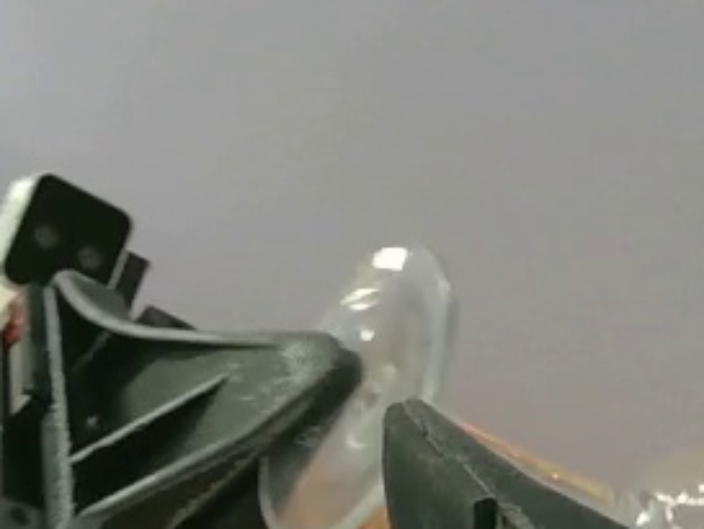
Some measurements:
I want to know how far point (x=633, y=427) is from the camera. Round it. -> About 82 centimeters
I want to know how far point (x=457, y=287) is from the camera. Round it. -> About 83 centimeters
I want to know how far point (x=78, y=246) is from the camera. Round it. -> About 34 centimeters
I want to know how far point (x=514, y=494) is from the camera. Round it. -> About 11 centimeters
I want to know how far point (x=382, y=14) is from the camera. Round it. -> About 75 centimeters
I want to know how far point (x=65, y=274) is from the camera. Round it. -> About 31 centimeters
